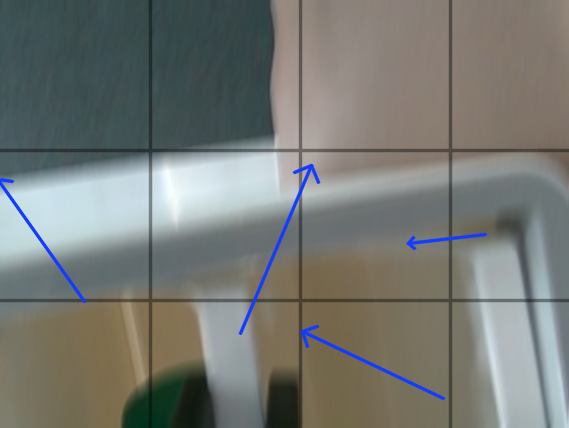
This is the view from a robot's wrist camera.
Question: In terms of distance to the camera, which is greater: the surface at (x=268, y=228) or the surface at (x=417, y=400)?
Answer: The surface at (x=417, y=400)

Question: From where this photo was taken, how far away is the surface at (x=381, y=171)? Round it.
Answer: About 32 cm

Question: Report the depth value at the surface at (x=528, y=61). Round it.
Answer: About 18 cm

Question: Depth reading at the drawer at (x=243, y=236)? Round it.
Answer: About 14 cm

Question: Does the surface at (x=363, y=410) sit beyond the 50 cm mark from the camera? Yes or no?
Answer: No

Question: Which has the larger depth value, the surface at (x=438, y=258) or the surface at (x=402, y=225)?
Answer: The surface at (x=438, y=258)

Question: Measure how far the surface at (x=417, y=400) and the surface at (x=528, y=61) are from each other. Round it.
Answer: About 12 cm

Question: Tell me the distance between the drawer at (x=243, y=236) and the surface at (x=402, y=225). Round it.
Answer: About 4 cm

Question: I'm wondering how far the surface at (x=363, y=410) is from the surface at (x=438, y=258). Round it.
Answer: About 9 cm

